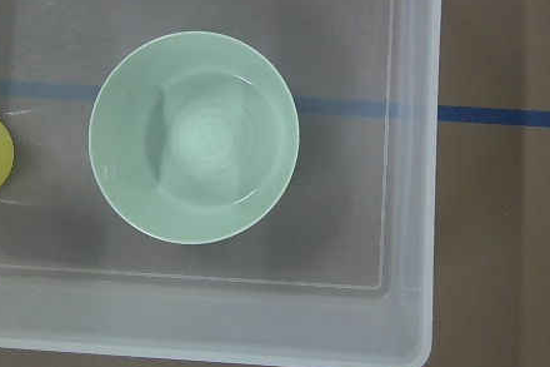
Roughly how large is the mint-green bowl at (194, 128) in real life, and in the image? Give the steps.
Real size ≈ 12.1 cm
Edge pixels: (193, 31), (193, 243)
Size in the image = 243 - 31 = 212 px
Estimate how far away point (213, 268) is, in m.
0.366
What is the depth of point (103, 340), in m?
0.275
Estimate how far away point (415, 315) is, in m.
0.280
